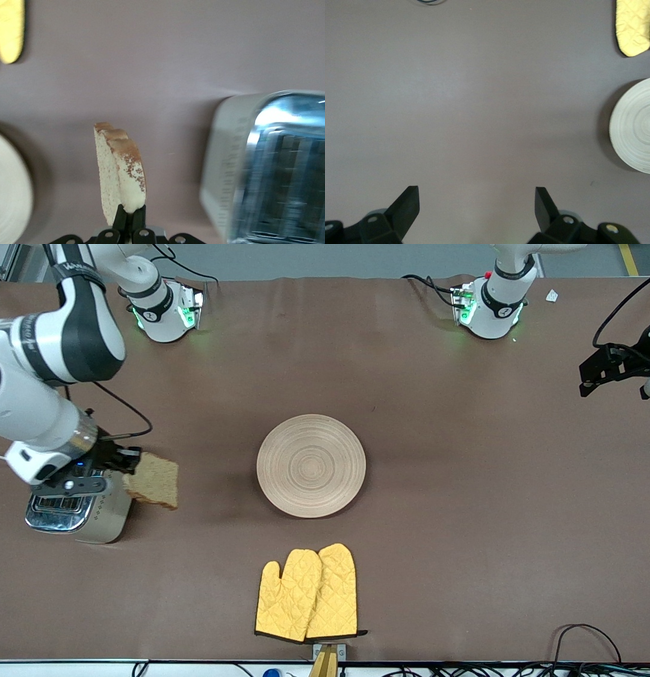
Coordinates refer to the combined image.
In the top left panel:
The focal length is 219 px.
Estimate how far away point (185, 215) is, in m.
0.476
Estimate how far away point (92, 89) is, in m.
0.441
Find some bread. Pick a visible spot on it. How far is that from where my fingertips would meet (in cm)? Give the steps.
Where the fingertips would meet: at (131, 216), depth: about 16.4 cm
Bread: at (117, 176), depth: about 14.3 cm
Forward = object depth - fingertip depth = 14.3 - 16.4 = -2.1 cm
Right of the fingertips: about -0.8 cm
Down from the fingertips: about -3.4 cm
Distance = sqrt(forward^2 + right^2 + down^2) = sqrt((-2.1)^2 + (-0.8)^2 + (-3.4)^2) = 4.1 cm
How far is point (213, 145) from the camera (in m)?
0.426
